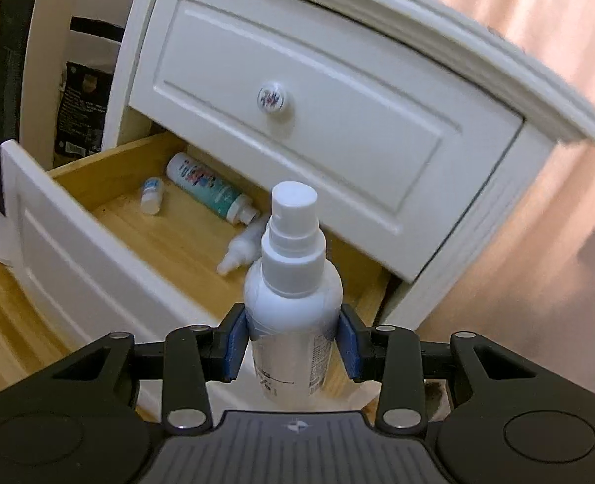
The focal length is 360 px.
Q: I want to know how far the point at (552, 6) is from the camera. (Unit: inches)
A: 19.1 in
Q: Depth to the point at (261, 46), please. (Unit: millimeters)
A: 311 mm
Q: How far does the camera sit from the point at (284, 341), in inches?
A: 4.5 in
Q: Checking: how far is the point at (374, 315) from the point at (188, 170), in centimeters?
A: 32.7 cm
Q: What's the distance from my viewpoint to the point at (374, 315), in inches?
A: 15.1 in
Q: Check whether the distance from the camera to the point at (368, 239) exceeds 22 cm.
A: yes
